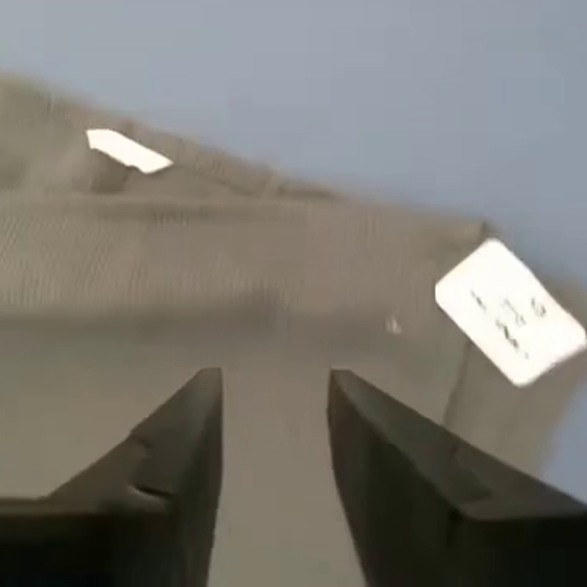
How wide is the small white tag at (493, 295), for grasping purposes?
Side to side, the width of the small white tag at (493, 295) is about 3.3 cm.

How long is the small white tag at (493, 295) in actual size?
The object referred to as the small white tag at (493, 295) is roughly 5.2 cm long.

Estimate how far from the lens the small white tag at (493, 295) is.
The small white tag at (493, 295) sits 20.9 cm from the camera.

